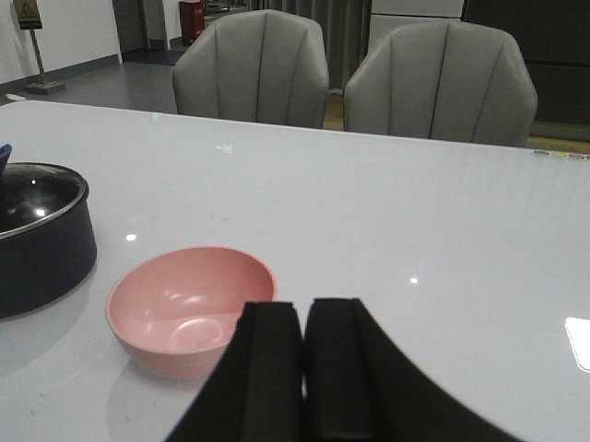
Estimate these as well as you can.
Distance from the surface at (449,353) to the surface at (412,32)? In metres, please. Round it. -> Just about 1.03 m.
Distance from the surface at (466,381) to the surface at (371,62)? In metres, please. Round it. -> Just about 0.99 m.
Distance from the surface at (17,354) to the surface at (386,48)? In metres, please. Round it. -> Just about 1.11 m.
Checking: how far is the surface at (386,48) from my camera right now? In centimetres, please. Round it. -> Somewhere near 122 cm.
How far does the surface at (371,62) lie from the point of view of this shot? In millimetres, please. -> Its depth is about 1203 mm.
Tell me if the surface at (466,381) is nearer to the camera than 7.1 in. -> No.
